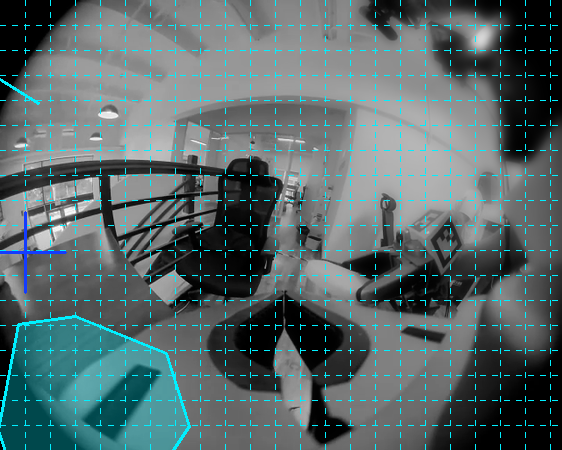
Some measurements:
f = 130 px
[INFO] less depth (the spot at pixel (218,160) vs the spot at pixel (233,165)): the spot at pixel (233,165)
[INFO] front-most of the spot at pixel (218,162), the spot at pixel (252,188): the spot at pixel (252,188)
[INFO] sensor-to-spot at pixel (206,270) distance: 0.68 m
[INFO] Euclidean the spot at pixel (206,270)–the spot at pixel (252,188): 0.65 m
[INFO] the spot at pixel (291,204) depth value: 4.58 m
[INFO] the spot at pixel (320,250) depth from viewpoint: 2.19 m
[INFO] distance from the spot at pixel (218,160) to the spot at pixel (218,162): 0.09 m
